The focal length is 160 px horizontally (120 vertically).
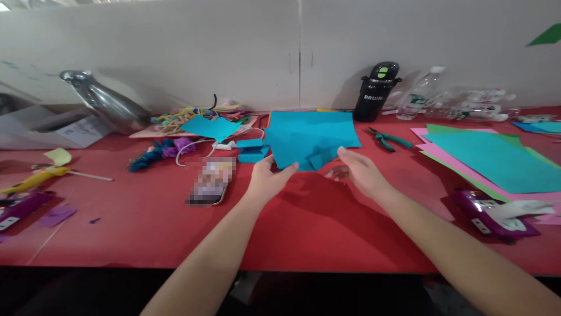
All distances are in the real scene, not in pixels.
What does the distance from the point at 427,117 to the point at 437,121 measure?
35 mm

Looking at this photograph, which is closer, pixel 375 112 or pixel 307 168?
pixel 307 168

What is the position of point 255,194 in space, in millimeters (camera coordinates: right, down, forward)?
(-42, 79, 270)

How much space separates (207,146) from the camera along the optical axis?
52.1 cm

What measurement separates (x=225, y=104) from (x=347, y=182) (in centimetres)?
57.5

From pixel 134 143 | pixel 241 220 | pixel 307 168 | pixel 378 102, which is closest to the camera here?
pixel 241 220

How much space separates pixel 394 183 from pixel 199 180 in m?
0.453

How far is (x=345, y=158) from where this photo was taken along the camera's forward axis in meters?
0.261

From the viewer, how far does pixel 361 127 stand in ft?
1.699

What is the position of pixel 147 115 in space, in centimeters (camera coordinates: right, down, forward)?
(-52.6, -22.5, 64.3)

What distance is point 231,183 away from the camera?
39.4cm

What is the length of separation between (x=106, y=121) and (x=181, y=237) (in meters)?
0.597

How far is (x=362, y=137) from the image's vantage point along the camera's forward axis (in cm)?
47.3

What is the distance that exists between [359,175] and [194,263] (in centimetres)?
29.0

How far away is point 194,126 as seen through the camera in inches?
20.42

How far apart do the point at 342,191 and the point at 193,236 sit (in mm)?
308

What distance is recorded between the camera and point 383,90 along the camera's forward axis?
436 mm

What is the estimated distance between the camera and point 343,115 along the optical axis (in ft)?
1.890

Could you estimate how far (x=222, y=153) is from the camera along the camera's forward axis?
0.463m

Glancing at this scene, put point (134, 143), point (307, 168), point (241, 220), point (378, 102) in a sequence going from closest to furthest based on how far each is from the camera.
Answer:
point (241, 220)
point (307, 168)
point (378, 102)
point (134, 143)

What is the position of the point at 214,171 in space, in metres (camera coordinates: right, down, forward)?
(-0.162, 0.043, 0.405)

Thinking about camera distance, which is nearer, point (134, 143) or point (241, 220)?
point (241, 220)
